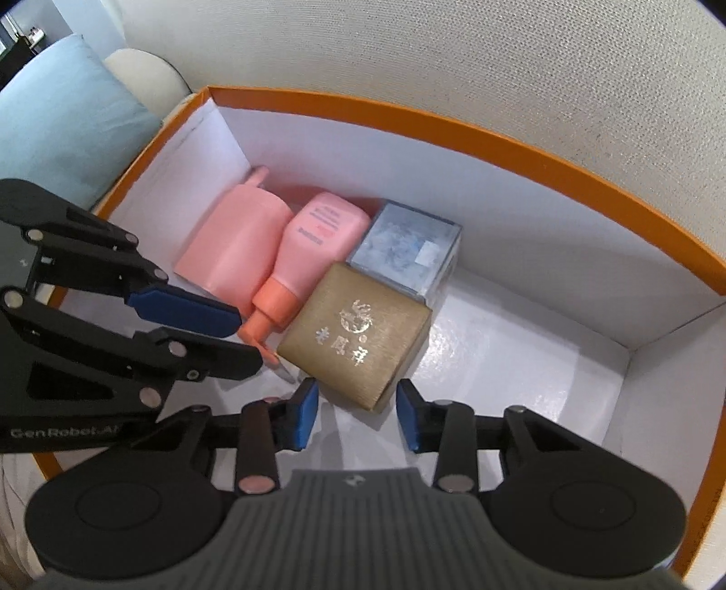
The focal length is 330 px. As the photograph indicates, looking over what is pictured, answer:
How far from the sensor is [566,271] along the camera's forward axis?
161 millimetres

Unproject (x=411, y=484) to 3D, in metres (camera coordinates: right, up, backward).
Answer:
(0.010, -0.032, -0.058)

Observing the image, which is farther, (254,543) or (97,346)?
(97,346)

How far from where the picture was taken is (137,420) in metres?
0.077

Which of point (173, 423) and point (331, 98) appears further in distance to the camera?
point (331, 98)

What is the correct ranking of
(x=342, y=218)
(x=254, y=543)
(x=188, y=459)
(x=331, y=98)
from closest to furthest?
(x=254, y=543)
(x=188, y=459)
(x=331, y=98)
(x=342, y=218)

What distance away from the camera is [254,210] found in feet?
0.706

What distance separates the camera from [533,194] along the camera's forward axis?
130 mm

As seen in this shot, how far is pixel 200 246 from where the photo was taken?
215 millimetres

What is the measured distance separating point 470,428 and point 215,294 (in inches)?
6.90

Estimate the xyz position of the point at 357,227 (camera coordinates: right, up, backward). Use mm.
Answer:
(1, 52, -201)

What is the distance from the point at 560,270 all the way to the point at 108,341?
0.207 metres

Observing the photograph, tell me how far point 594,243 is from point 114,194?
260mm

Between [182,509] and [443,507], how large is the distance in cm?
4.5

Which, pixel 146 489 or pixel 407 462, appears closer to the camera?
pixel 146 489

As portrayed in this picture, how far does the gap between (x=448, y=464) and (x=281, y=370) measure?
0.533 ft

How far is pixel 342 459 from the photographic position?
19.0cm

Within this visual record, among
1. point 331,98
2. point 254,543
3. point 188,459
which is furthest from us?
point 331,98

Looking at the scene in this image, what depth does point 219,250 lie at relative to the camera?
0.210 m

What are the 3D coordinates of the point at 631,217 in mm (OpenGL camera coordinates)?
(116, 41, -104)

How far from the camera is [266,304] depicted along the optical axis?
0.677 ft

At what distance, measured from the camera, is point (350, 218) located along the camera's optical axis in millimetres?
202

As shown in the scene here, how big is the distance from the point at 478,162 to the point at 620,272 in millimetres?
93
